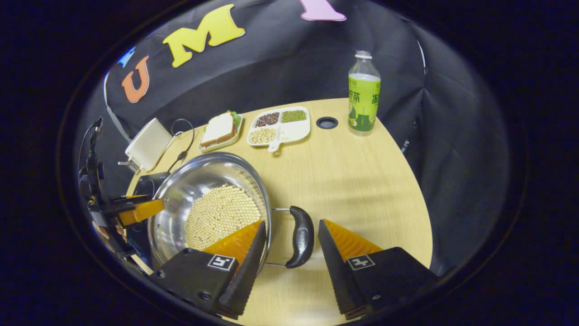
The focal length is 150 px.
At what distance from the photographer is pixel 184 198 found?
0.820 ft

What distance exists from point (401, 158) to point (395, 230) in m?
0.167

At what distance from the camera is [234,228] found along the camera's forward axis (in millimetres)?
213

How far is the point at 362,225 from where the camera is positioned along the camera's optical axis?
184 mm

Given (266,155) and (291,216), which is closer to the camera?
(291,216)

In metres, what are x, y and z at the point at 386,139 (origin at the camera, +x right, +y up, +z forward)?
(0.222, 0.072, 0.277)

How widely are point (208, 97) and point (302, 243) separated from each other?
0.687 metres

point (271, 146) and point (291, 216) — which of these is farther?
point (271, 146)

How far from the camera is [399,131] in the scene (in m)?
0.653

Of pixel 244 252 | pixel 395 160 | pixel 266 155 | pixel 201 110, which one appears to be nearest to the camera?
pixel 244 252

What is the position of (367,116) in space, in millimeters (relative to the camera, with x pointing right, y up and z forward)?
(156, 114, 248)

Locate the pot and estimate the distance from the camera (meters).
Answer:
(198,181), 0.258 meters

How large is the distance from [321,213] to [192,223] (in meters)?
0.260

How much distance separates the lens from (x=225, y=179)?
10.35 inches

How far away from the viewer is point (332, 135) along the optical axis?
322 millimetres

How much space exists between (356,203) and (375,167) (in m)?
0.091

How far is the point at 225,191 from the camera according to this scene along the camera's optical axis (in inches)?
10.21

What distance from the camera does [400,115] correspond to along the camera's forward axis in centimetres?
56.2
